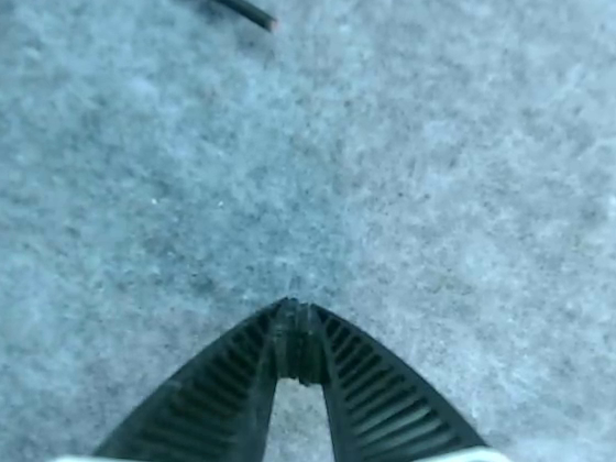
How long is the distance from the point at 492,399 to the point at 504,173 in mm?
60

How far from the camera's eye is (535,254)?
0.125 metres

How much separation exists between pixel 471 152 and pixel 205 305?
0.252 ft

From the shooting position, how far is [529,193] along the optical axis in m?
0.122

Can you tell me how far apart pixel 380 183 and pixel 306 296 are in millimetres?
34

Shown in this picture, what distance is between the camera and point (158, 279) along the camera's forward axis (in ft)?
0.414

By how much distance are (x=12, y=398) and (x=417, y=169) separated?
0.385 feet

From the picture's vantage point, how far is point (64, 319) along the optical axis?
128 mm

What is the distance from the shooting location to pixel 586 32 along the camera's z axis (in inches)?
4.63

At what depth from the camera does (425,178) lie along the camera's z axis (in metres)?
0.122

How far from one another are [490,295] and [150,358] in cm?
8.8

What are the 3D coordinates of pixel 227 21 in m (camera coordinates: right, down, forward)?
(-0.019, -0.050, 0.118)

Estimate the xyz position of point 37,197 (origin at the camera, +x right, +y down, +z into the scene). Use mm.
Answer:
(-65, -8, 124)

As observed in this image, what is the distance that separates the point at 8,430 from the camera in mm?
132

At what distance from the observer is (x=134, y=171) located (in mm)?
123

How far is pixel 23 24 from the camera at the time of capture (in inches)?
4.68

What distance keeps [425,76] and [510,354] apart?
76 mm

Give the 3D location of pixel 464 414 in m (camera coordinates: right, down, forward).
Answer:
(0.042, 0.049, 0.132)
